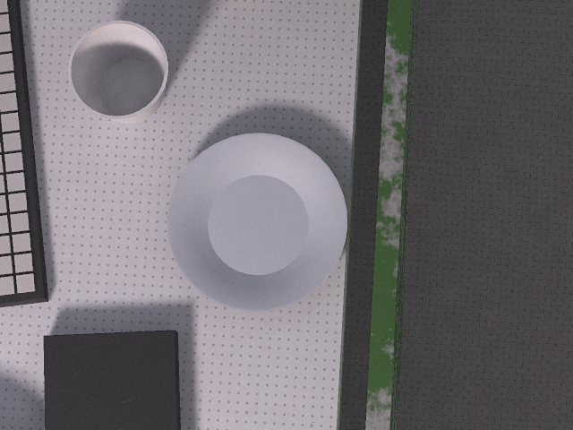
the cup at column 119, row 72 camera distance (m): 1.84
camera depth of the plate at column 257, row 222 (m): 1.81
camera range to the point at column 197, row 428 (m): 1.79
viewer distance to the point at column 547, row 50 (m): 2.53
the point at column 320, row 236-the point at column 459, row 319 closer to camera: point at column 320, row 236
Euclidean the point at column 329, row 293–the plate at column 257, row 222 (m): 0.09
camera range to the point at column 340, row 213 (m): 1.79
